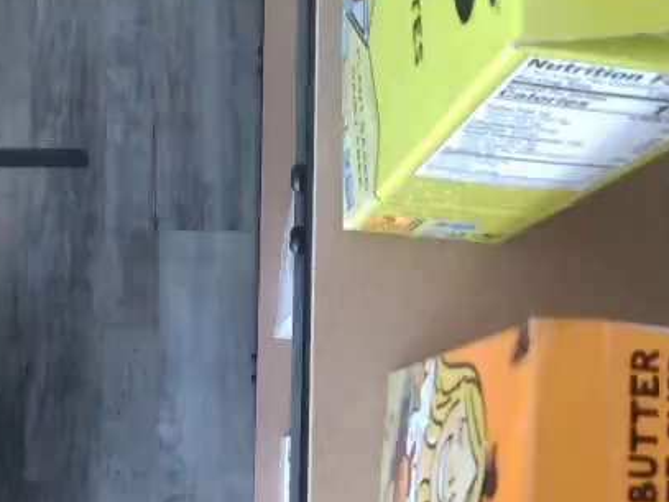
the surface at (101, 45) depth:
40.9 inches
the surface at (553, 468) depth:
5.5 inches
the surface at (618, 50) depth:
6.0 inches
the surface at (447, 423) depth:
7.6 inches
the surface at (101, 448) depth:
37.9 inches
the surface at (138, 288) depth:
39.2 inches
